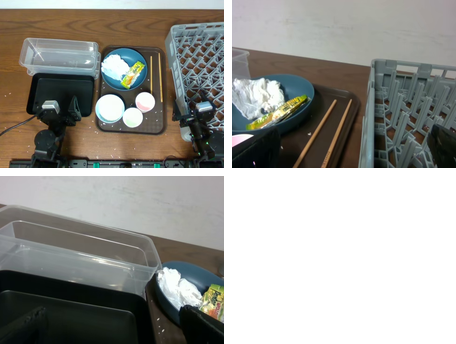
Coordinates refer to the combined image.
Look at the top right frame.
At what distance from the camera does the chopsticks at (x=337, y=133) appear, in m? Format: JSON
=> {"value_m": 0.303}
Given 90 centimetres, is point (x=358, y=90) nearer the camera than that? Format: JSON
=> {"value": true}
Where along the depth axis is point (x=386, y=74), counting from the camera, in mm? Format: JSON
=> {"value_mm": 427}
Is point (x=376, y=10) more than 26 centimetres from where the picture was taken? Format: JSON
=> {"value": true}
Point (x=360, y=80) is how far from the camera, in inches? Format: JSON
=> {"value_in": 19.9}
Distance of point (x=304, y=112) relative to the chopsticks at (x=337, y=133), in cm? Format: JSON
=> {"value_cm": 7.9}
